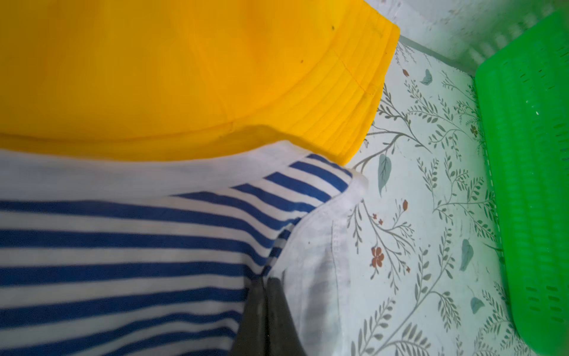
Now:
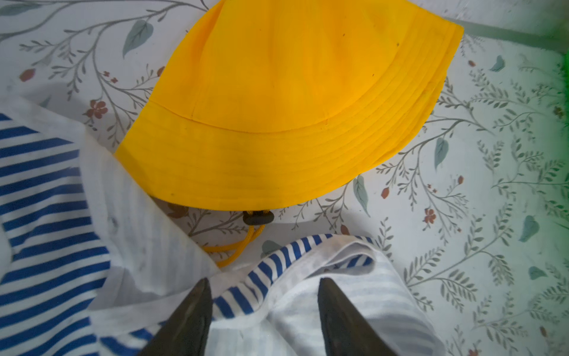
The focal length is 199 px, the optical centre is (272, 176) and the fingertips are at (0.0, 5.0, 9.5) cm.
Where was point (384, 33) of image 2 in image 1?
[316, 8]
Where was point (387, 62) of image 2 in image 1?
[321, 49]
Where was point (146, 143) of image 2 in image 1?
out of view
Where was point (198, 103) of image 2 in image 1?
out of view
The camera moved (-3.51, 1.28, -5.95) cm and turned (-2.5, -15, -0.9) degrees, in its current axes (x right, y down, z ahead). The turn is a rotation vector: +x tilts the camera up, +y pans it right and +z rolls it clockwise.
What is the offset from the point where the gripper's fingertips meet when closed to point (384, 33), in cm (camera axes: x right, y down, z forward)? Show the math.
In image 1: (316, 8)
Lens distortion: small
Without the rotation = (316, 8) rotated by (2.5, 15, 0.9) degrees = (382, -25)
Parallax in y = -25 − 33 = -58 px
Pixels from centre = -25 − 176 = -201 px
Depth = (focal length × move down − pixels from centre × move ahead) ÷ parallax = (199 × 1.28 − (-201) × (-5.95)) ÷ (-58) = (254.72 − 1195.95) ÷ (-58) = -941.23 ÷ (-58) = 16.2 cm
Right of the camera ≈ 9.1 cm
Down from the camera ≈ -10.8 cm
Offset = (right, down, depth) − fingertips = (9.1, -10.8, 16.2) − (0.0, 5.0, 9.5) = (9.1, -15.8, 6.7) cm
Between the fingers? no
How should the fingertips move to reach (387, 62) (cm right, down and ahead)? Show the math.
In image 1: (321, 49)
Lens distortion: small
Without the rotation = (321, 49) rotated by (2.5, 15, 0.9) degrees = (387, 22)
Parallax in y = 22 − 62 = -40 px
Pixels from centre = 22 − 176 = -154 px
Depth = (focal length × move down − pixels from centre × move ahead) ÷ parallax = (199 × 1.28 − (-154) × (-5.95)) ÷ (-40) = (254.72 − 916.3) ÷ (-40) = -661.58 ÷ (-40) = 16.5 cm
Right of the camera ≈ 9.6 cm
Down from the camera ≈ -8.8 cm
Offset = (right, down, depth) − fingertips = (9.6, -8.8, 16.5) − (0.0, 5.0, 9.5) = (9.6, -13.8, 7.0) cm
Between the fingers? no
